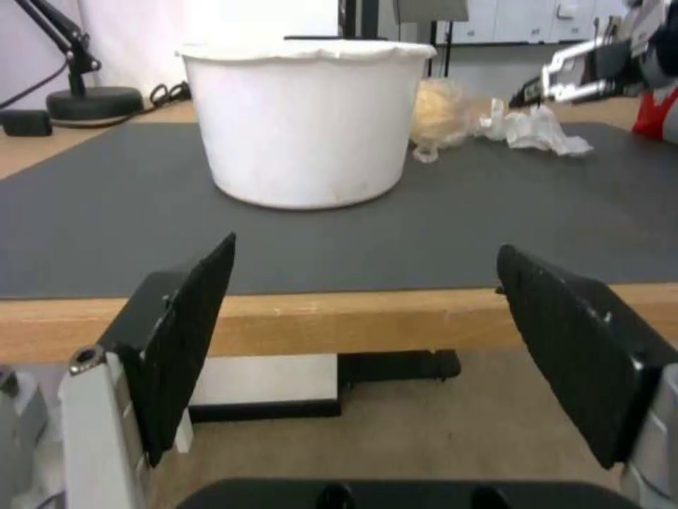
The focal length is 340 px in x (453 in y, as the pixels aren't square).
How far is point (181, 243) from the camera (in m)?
0.247
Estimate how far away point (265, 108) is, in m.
0.246
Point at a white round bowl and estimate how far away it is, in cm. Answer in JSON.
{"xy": [305, 119], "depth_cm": 24.8}
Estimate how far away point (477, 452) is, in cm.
104.6
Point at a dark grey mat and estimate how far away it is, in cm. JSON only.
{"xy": [105, 225], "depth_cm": 26.6}
